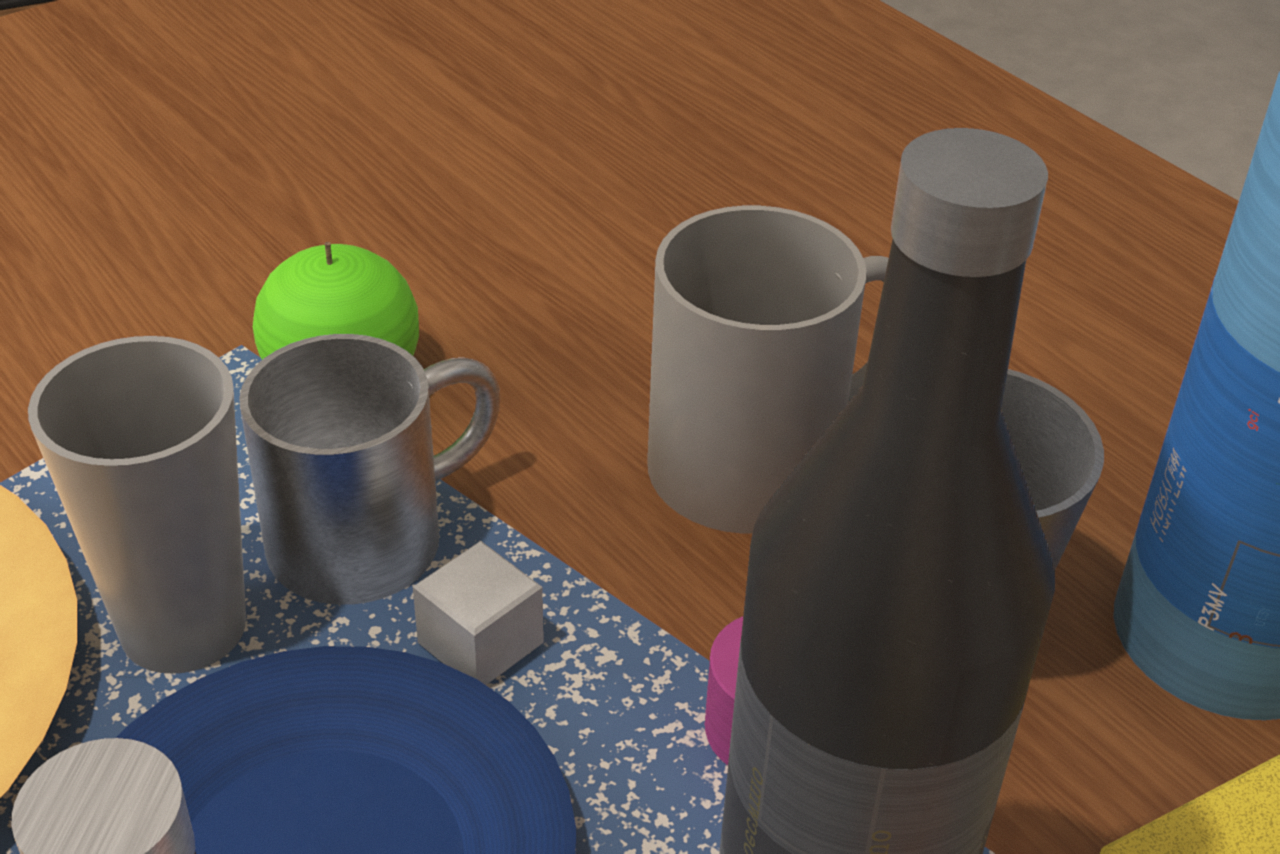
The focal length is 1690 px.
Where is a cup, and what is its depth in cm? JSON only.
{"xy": [155, 503], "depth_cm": 56.2}
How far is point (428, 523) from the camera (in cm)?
66.0
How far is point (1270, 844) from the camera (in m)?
0.55
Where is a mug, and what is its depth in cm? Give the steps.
Location: (745, 374)
Edges: (717, 529), (782, 208)
Span in pixels = sqrt((782 - 717)^2 + (529 - 208)^2) = 328 px
Real span: about 13.3 cm
Distance = focal length * real span / span in pixels = 1690 * 13.3 / 328 = 68.5 cm
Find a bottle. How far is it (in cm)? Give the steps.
Location: (903, 550)
Edges: (781, 484), (1035, 510)
Span in pixels = sqrt((1035 - 781)^2 + (510 - 484)^2) = 255 px
Real span: about 6.1 cm
Distance = focal length * real span / span in pixels = 1690 * 6.1 / 255 = 40.4 cm
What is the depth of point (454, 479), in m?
0.71
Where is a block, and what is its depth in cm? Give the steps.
Location: (479, 613)
Edges: (429, 650), (528, 577)
Span in pixels = sqrt((528 - 429)^2 + (650 - 577)^2) = 123 px
Real span: about 4.8 cm
Distance = focal length * real span / span in pixels = 1690 * 4.8 / 123 = 66.0 cm
